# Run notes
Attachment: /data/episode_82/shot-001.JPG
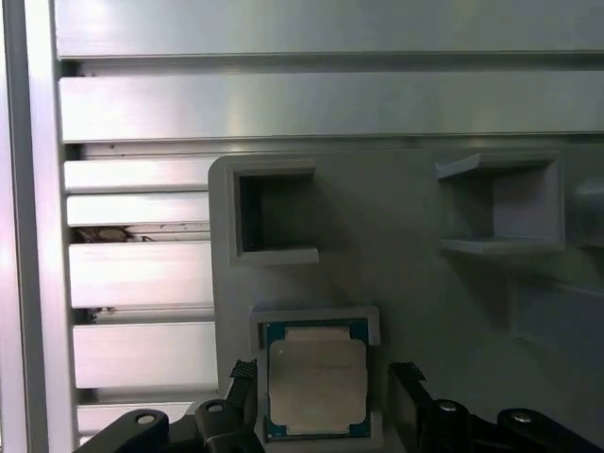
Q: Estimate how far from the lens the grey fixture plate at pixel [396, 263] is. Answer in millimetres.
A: Roughly 177 millimeters.
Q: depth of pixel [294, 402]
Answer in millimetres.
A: About 163 millimeters.
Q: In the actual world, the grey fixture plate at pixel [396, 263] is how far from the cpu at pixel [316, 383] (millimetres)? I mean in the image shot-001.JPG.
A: Looks like 66 millimeters.
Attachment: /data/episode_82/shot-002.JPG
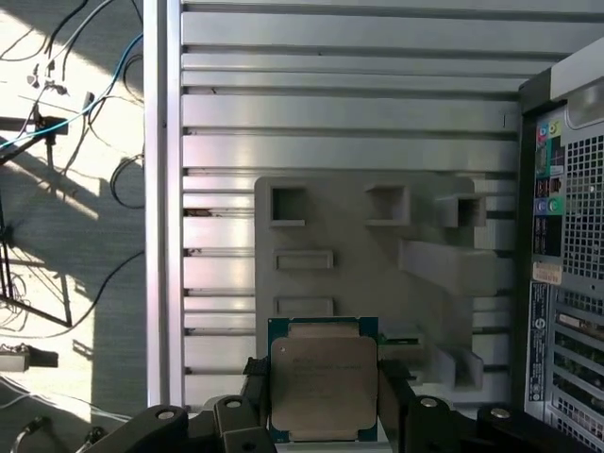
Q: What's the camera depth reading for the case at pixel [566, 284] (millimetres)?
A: Somewhere near 315 millimeters.
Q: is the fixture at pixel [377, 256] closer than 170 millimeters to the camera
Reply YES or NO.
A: NO
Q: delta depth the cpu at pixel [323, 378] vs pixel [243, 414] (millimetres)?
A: 42 millimeters, approximately.
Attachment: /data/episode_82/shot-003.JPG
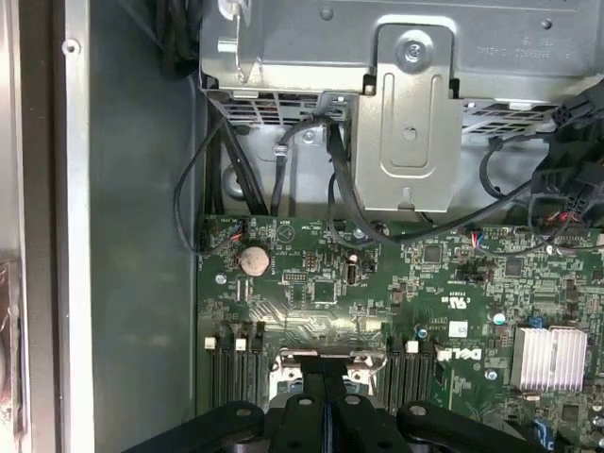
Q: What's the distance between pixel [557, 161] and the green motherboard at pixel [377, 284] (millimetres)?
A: Around 130 millimeters.
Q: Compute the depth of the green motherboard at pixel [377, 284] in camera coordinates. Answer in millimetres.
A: I'd estimate 263 millimeters.
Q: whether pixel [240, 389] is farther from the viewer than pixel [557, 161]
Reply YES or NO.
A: YES
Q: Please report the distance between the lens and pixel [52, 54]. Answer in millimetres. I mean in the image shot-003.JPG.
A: I'd estimate 104 millimeters.
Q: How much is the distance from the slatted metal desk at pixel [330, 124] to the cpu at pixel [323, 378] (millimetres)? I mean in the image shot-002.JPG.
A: Roughly 278 millimeters in a straight line.
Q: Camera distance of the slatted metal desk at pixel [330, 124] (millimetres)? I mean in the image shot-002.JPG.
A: 368 millimeters or so.
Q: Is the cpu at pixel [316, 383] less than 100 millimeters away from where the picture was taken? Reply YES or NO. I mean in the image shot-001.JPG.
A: NO
